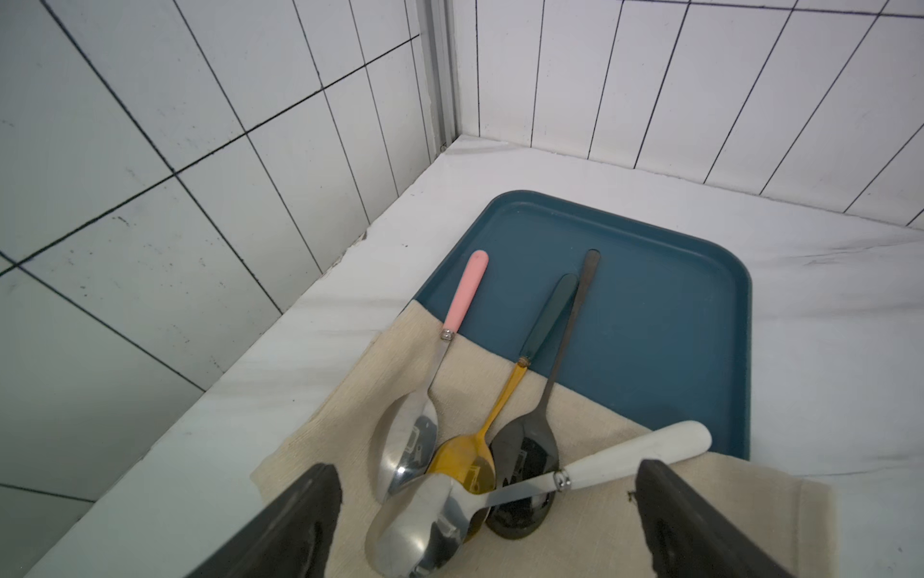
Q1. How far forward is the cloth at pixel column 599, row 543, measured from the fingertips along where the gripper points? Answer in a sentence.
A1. The approach depth from the fingertips to the cloth at pixel column 599, row 543 is about 2.8 centimetres.

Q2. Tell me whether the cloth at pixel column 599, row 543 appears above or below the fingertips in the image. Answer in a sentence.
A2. The cloth at pixel column 599, row 543 appears below the fingertips in the image.

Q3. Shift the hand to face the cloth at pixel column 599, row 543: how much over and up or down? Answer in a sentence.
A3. The lateral and vertical move bringing the gripper in line with the cloth at pixel column 599, row 543 is 6.1 centimetres to the right and 8.9 centimetres down.

